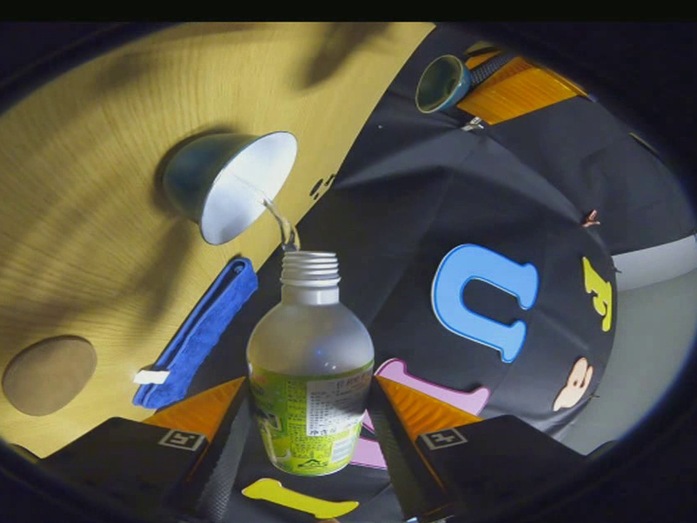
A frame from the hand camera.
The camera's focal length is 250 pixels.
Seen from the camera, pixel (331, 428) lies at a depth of 97 mm.
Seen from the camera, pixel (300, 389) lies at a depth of 93 mm.
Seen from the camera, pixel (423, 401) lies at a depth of 99 mm.
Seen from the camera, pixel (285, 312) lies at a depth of 110 mm.
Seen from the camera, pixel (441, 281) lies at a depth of 536 mm.
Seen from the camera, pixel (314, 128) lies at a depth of 308 mm.
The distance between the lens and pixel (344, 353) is 103 mm.
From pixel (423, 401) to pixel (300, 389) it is 60 mm.
